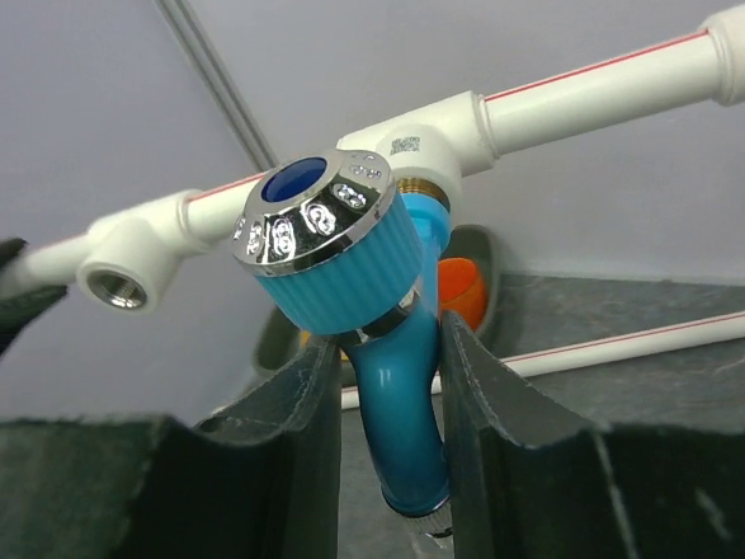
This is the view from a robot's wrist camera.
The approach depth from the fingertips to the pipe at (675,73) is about 0.087 meters.
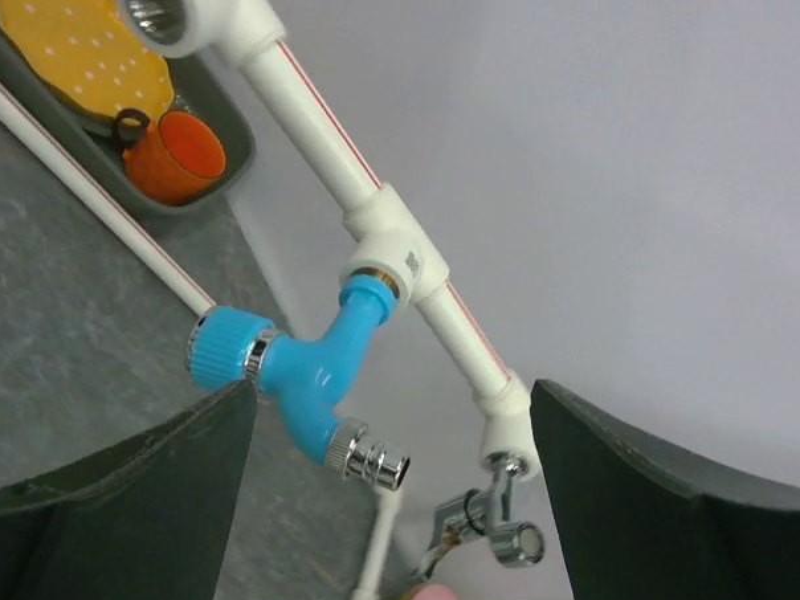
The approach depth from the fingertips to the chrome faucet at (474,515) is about 0.030 meters.
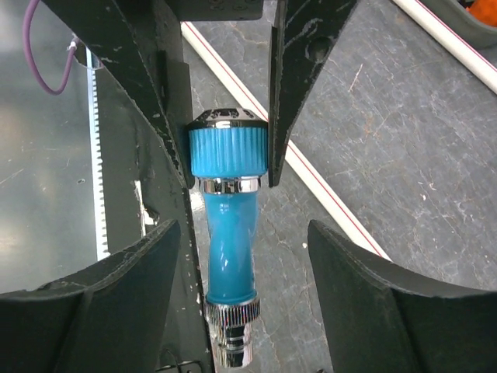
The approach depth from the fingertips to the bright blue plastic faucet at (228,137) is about 0.016 meters.
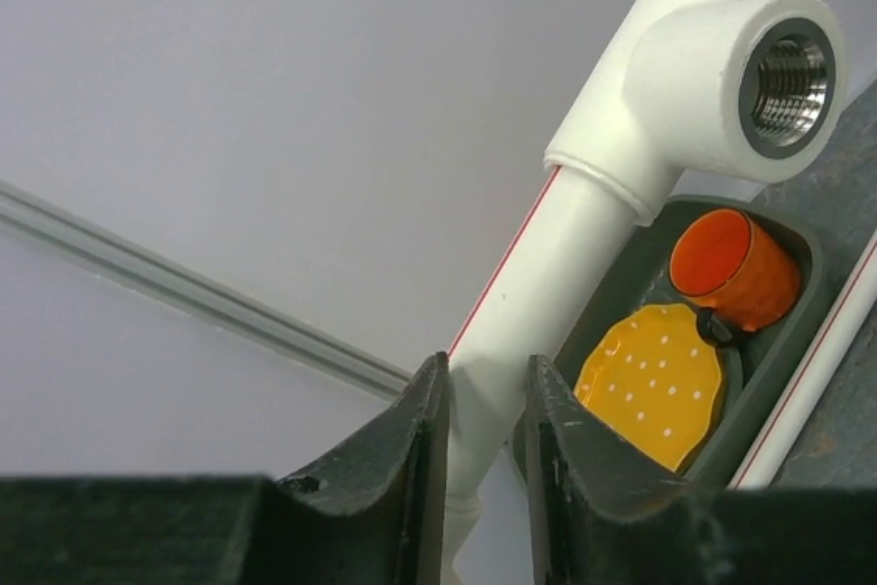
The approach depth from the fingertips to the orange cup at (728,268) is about 0.267 meters.
